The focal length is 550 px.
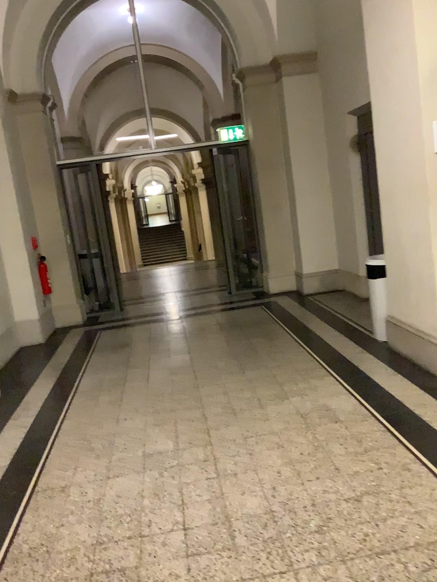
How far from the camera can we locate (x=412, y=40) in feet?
11.8

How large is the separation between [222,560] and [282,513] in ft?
1.27

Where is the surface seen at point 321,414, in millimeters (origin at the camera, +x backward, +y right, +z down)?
(-3509, 645, 777)

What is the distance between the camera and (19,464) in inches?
132

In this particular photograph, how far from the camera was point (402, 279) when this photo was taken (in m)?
4.28

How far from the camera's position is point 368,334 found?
4.98m

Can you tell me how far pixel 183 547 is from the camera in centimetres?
238

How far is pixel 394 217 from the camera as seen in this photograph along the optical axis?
167 inches

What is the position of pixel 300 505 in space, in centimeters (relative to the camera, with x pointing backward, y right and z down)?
(-257, 38, 98)

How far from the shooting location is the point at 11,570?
93.5 inches

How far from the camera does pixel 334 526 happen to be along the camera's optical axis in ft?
7.83

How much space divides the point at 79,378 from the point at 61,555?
2.49m

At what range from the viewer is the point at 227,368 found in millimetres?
4668

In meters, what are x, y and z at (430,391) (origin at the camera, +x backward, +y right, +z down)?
(-3.63, 1.37, 0.65)

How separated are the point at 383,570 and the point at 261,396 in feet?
6.26

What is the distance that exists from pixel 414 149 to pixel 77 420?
300 cm

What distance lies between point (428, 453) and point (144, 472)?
1.49 meters

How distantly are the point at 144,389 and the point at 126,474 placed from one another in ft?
4.53
